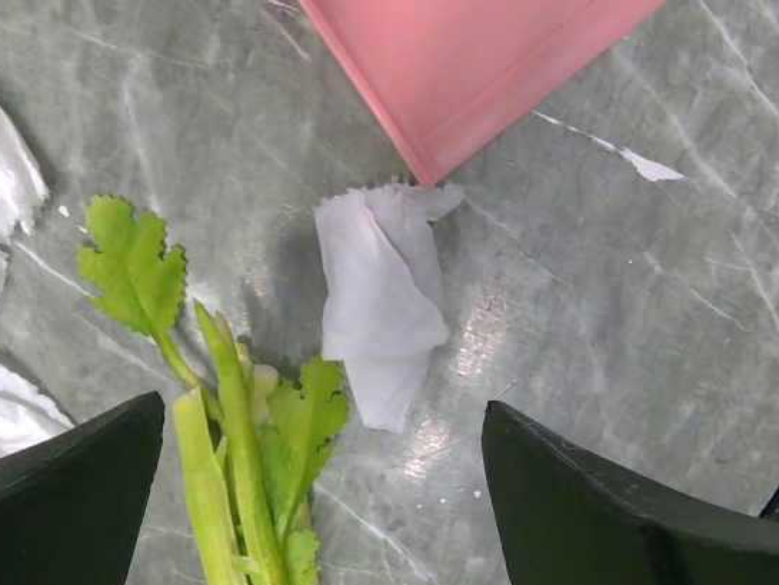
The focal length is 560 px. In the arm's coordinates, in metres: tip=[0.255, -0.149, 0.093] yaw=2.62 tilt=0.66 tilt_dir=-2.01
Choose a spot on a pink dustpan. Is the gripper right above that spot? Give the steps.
Pink dustpan: pixel (489, 57)
Going straight down, the gripper lands at: (341, 354)
Error right in the image ≈ 0.051 m
Error up in the image ≈ 0.108 m
Image right, in the arm's axes = (cos(yaw), sin(yaw)) = (cos(2.62), sin(2.62)) = (-0.867, 0.498)
Image up, in the arm's axes = (-sin(yaw), cos(yaw)) = (-0.498, -0.867)
Move = error right × image right + error up × image up = 0.051 × (-0.867, 0.498) + 0.108 × (-0.498, -0.867) = (-0.098, -0.068) m
New position = tip + move = (0.255, -0.149) + (-0.098, -0.068) = (0.157, -0.217) m
Length of the move = √((-0.098)² + (-0.068)²) = 0.119 m
Lined up (within 0.02 m)? 0.119 ≥ 0.02, so no
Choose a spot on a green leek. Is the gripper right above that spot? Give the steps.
Green leek: pixel (246, 572)
Going straight down, the gripper lands at: (341, 354)
Error right in the image ≈ -0.036 m
Error up in the image ≈ -0.088 m
Image right, in the arm's axes = (cos(yaw), sin(yaw)) = (cos(2.62), sin(2.62)) = (-0.867, 0.498)
Image up, in the arm's axes = (-sin(yaw), cos(yaw)) = (-0.498, -0.867)
Move = error right × image right + error up × image up = -0.036 × (-0.867, 0.498) + (-0.088) × (-0.498, -0.867) = (0.075, 0.058) m
New position = tip + move = (0.255, -0.149) + (0.075, 0.058) = (0.330, -0.091) m
Length of the move = √(0.075² + 0.058²) = 0.095 m
Lined up (within 0.02 m)? 0.095 ≥ 0.02, so no
